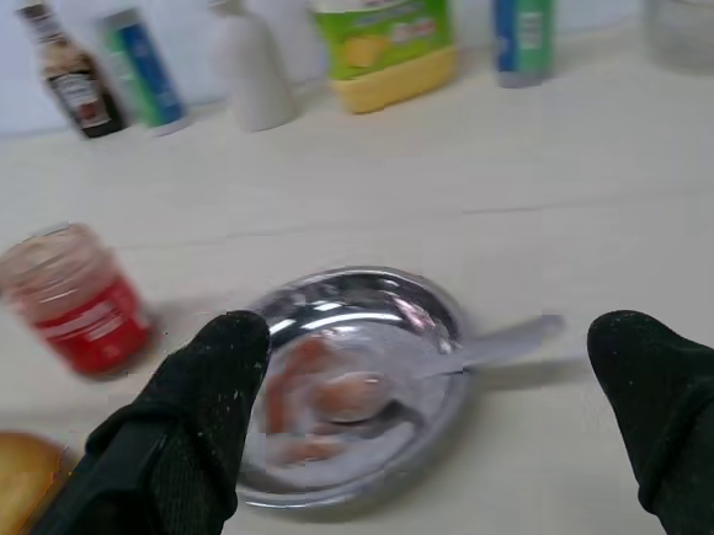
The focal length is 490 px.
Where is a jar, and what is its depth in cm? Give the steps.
Location: (59, 277)
Opposite edges: (28, 240), (127, 358)
Span in the image = √((127 - 28)² + (358 - 240)²) = 154 px
Physical span ≈ 8.3 cm
Depth = focal length × physical span / span in the image = 490 × 8.3 / 154 = 26.4 cm
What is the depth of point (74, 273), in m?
0.256
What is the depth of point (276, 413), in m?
0.236
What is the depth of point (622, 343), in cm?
8.9
